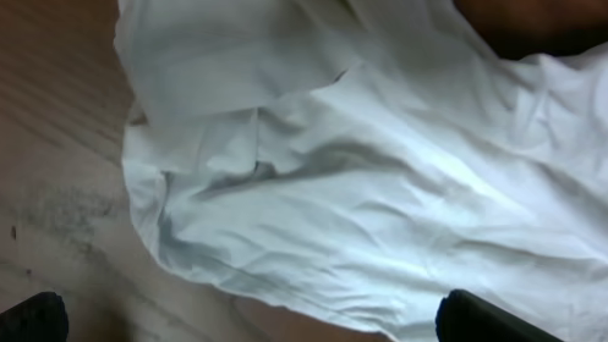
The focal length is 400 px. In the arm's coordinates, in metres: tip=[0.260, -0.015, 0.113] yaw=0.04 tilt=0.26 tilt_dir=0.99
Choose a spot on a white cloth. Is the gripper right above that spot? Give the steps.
White cloth: pixel (374, 169)
Where the gripper would land: (216, 179)
Error right in the image ≈ 0.089 m
Error up in the image ≈ 0.003 m
Image right, in the arm's axes = (cos(yaw), sin(yaw)) = (cos(0.04), sin(0.04)) = (0.999, 0.040)
Image up, in the arm's axes = (-sin(yaw), cos(yaw)) = (-0.040, 0.999)
Move = error right × image right + error up × image up = 0.089 × (0.999, 0.040) + 0.003 × (-0.040, 0.999) = (0.089, 0.007) m
Goal = tip + move = (0.260, -0.015) + (0.089, 0.007) = (0.349, -0.008) m
Distance to move = √(0.089² + 0.007²) = 0.089 m
Lined up (within 0.02 m)? 0.089 ≥ 0.02, so no
